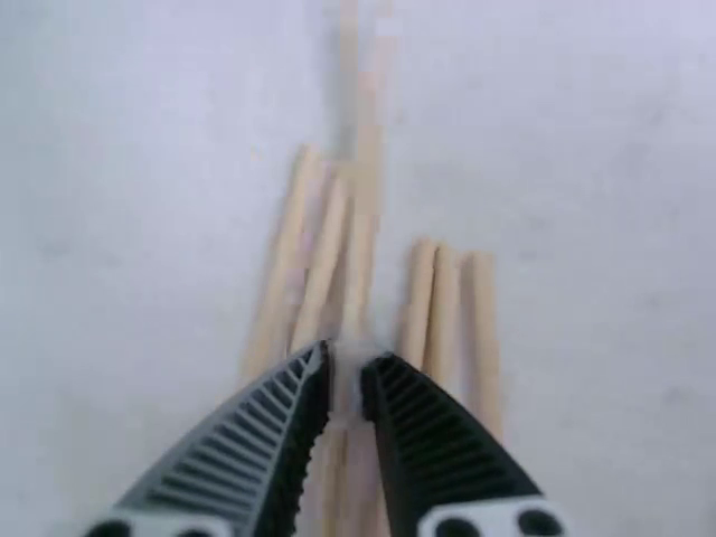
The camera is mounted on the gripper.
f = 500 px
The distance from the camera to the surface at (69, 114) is 12.5 cm.
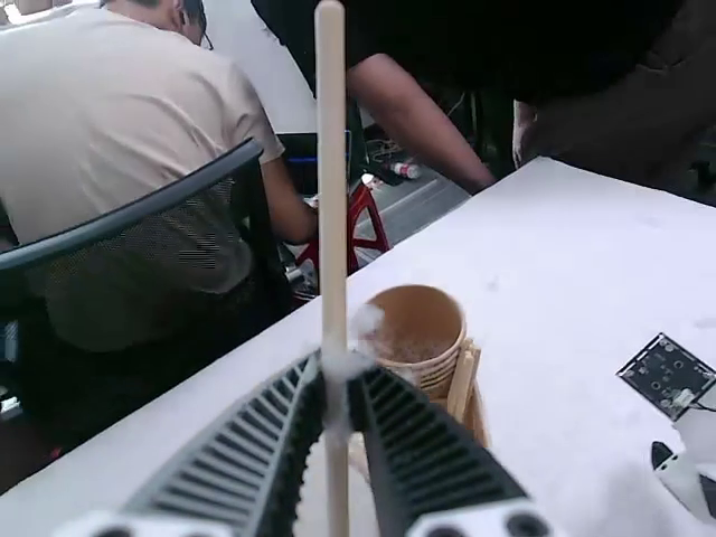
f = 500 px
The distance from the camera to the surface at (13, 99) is 66.9 cm.
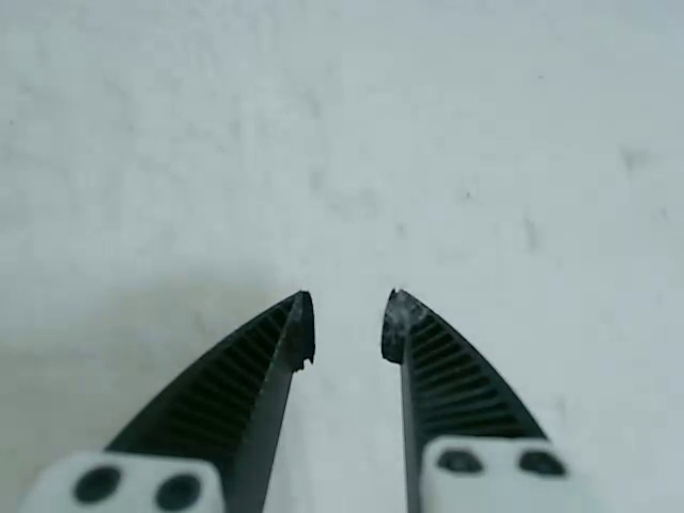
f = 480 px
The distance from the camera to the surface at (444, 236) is 19.7 cm.
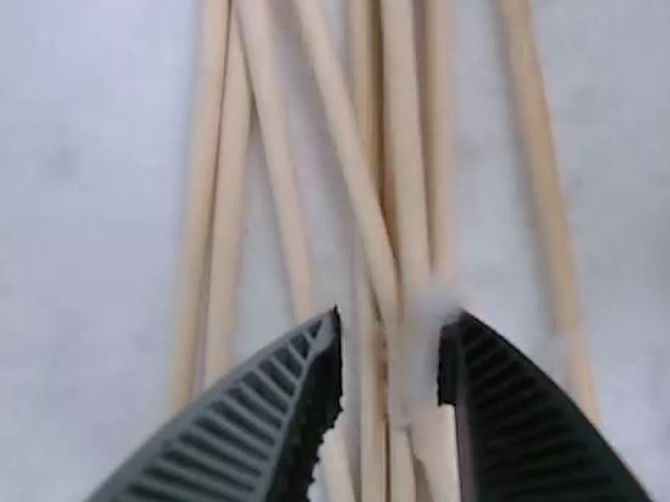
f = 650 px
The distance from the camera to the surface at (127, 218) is 14.9 cm.
